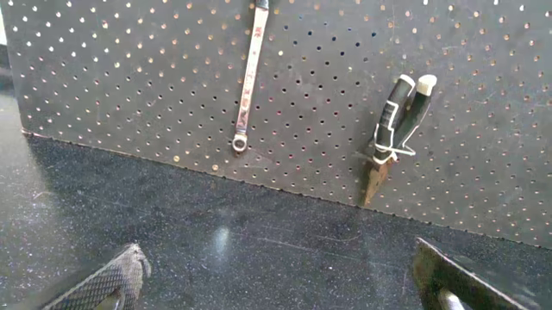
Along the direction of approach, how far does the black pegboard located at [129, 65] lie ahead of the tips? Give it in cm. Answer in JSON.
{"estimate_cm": 25.4}
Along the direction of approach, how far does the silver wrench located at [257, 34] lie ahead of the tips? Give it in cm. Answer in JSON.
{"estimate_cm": 24.3}
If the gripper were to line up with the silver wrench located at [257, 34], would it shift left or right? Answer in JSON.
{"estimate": "left"}
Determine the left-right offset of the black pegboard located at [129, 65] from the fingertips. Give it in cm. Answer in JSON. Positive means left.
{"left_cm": 18.0}
